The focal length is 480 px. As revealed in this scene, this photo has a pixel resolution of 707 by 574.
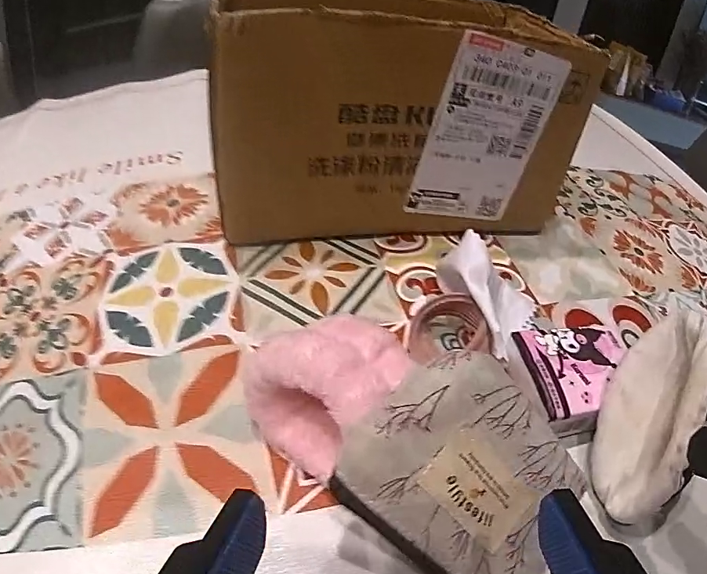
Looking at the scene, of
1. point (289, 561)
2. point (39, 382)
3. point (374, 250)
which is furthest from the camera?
point (374, 250)

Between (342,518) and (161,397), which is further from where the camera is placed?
(161,397)

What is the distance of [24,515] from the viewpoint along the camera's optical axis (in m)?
0.168

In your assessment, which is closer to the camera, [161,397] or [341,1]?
[161,397]

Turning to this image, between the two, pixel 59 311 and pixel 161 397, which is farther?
pixel 59 311

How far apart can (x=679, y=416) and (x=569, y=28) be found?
9.115ft

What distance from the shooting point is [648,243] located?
37.2 centimetres

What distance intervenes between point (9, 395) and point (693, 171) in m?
0.783

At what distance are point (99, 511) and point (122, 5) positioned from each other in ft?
11.110

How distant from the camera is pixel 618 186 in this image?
0.447 metres

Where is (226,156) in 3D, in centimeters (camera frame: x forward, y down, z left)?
(26.1, -7.5, 7.2)

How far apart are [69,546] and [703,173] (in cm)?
77.0

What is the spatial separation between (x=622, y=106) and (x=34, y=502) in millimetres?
2634

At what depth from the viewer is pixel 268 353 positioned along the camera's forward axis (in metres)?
0.188

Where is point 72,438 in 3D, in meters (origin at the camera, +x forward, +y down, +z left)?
(0.200, 0.067, 0.140)

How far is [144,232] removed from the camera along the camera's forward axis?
1.049 ft

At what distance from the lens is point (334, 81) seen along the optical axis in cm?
24.1

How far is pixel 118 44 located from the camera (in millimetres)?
2679

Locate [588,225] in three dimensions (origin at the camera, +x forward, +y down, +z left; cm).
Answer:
(37.5, -5.8, -19.7)

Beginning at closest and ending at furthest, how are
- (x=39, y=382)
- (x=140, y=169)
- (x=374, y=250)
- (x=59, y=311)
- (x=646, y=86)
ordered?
(x=39, y=382), (x=59, y=311), (x=374, y=250), (x=140, y=169), (x=646, y=86)

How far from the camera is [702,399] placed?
162 millimetres

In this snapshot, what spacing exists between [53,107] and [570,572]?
69.7 cm

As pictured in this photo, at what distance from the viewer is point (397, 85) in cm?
24.9
